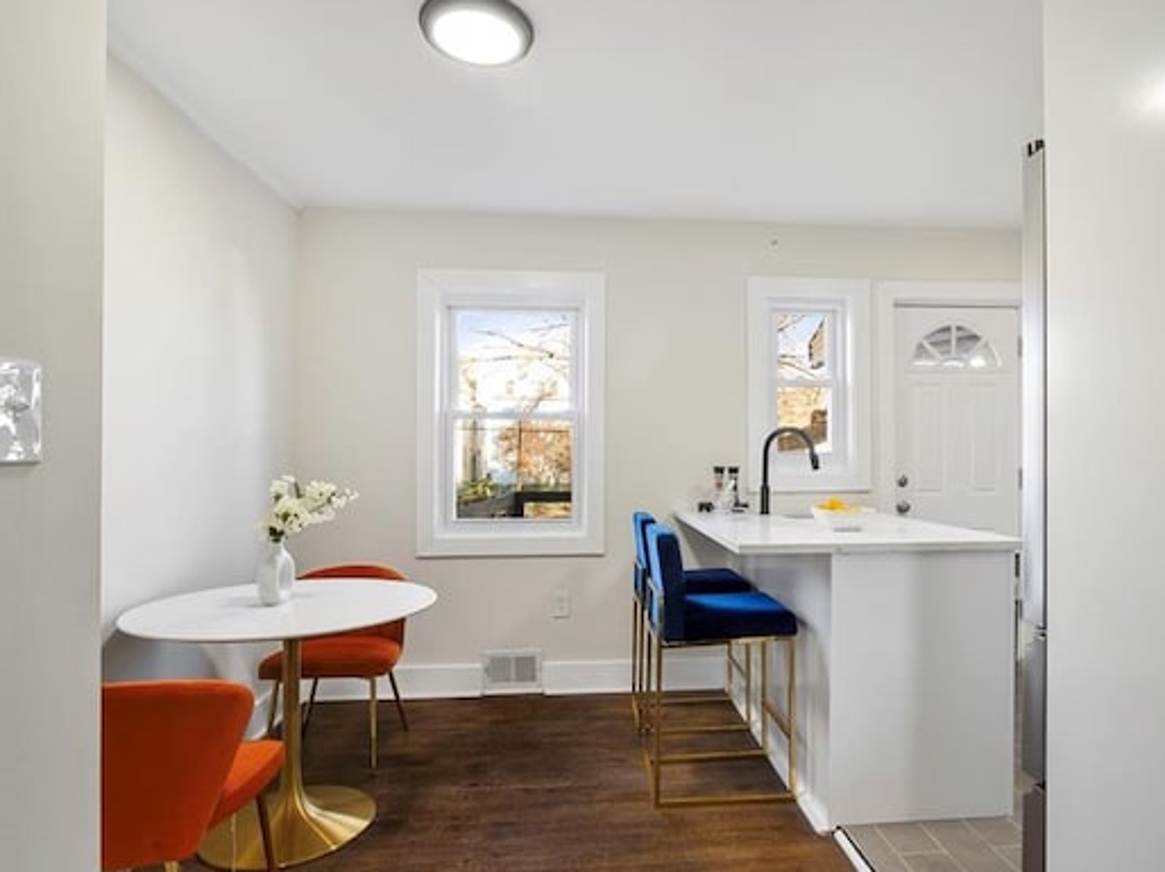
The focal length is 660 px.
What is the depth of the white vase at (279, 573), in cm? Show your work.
Endpoints: (277, 541), (275, 606)
True span: about 21.2 cm
Span in the image = sqrt((277 - 275)^2 + (606 - 541)^2) = 65 px
Depth = focal length * true span / span in the image = 660 * 21.2 / 65 = 215.3 cm
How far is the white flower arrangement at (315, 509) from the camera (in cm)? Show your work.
Endpoints: (269, 496), (358, 496)
True span: about 29.8 cm
Span in the image = 358 - 269 = 89 px
Depth = focal length * true span / span in the image = 660 * 29.8 / 89 = 221.0 cm
